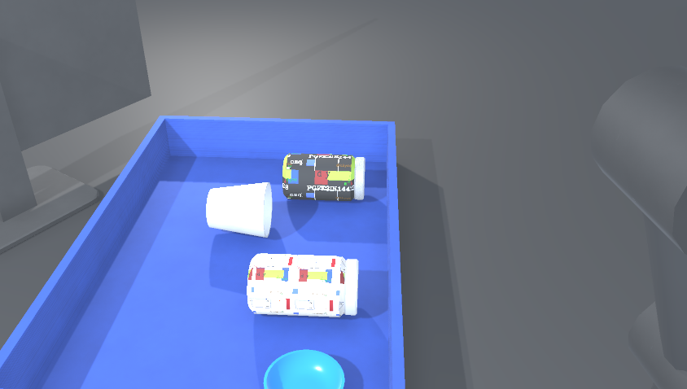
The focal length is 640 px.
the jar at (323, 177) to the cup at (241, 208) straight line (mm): 144
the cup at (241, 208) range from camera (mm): 874
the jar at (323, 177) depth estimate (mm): 955
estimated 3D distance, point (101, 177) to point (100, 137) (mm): 148
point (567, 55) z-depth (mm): 1560
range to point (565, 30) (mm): 1723
